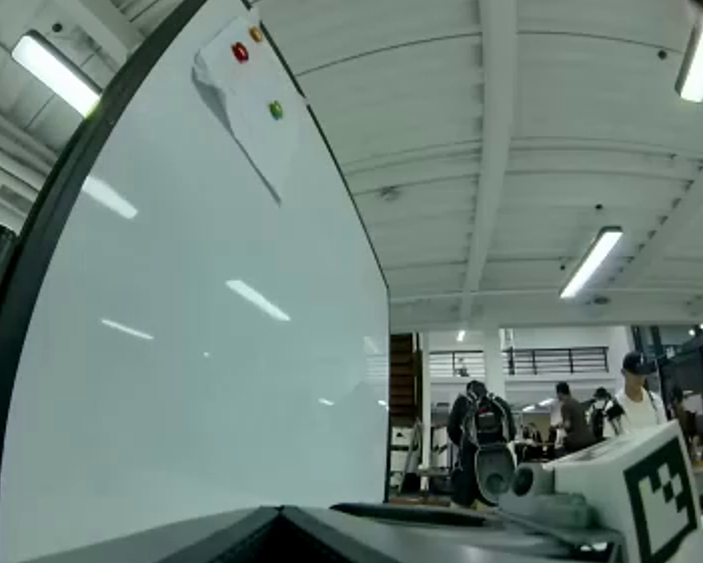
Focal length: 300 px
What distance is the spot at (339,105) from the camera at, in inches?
74 in
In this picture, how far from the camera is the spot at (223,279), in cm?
27 cm
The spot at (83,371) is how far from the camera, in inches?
5 in
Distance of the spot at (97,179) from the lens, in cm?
16 cm
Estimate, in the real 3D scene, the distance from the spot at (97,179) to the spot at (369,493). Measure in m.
0.96 m
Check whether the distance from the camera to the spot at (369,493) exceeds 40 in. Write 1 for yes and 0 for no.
0
